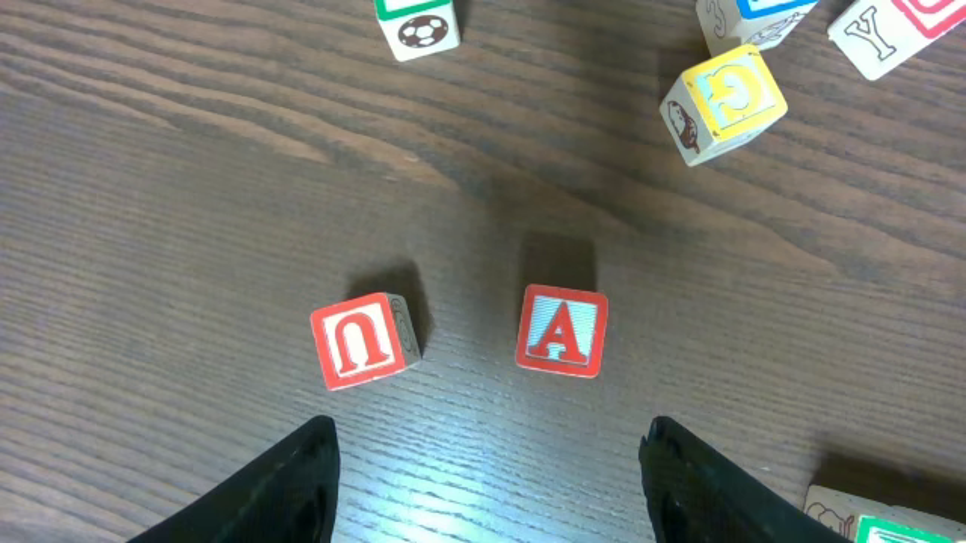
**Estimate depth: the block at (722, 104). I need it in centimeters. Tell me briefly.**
17.9 cm.

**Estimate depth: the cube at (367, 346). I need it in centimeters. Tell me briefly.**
17.9 cm.

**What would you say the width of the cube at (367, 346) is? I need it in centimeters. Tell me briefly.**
Maybe 3.6 cm.

